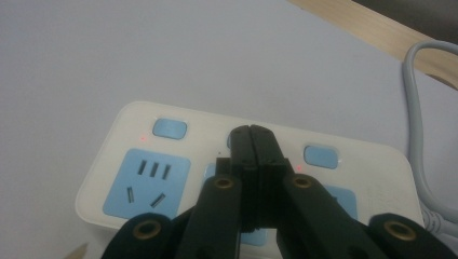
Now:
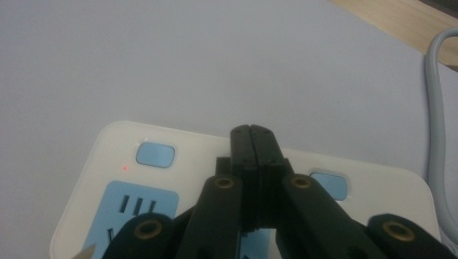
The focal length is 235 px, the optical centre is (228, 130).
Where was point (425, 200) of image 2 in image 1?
[404, 170]
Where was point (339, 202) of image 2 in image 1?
[331, 172]
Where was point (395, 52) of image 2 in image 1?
[377, 59]
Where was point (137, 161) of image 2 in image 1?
[153, 133]
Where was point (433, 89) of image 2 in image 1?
[410, 89]
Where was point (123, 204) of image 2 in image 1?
[141, 167]
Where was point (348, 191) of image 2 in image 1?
[338, 161]
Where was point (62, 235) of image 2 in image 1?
[86, 192]
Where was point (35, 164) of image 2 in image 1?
[54, 143]
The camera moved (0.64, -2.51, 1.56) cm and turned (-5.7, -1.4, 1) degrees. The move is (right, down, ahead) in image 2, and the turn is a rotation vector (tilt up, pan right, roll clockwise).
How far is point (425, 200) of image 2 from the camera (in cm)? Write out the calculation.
In image 1: (404, 170)
Lens distortion: small
Without the rotation = (404, 170) rotated by (5.7, 1.4, -1) degrees = (412, 144)
Parallax in y = 144 - 200 = -56 px
Pixels from centre = 144 - 130 = 14 px
Depth = (focal length * move down - pixels from centre * move ahead) / parallax = (235 * (-2.51) - 14 * 1.56) / (-56) = (-589.85 - 21.84) / (-56) = -611.69 / (-56) = 10.9 cm
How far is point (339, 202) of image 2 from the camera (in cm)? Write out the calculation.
In image 1: (331, 172)
Lens distortion: small
Without the rotation = (331, 172) rotated by (5.7, 1.4, -1) degrees = (337, 147)
Parallax in y = 147 - 202 = -55 px
Pixels from centre = 147 - 130 = 17 px
Depth = (focal length * move down - pixels from centre * move ahead) / parallax = (235 * (-2.51) - 17 * 1.56) / (-55) = (-589.85 - 26.52) / (-55) = -616.37 / (-55) = 11.2 cm
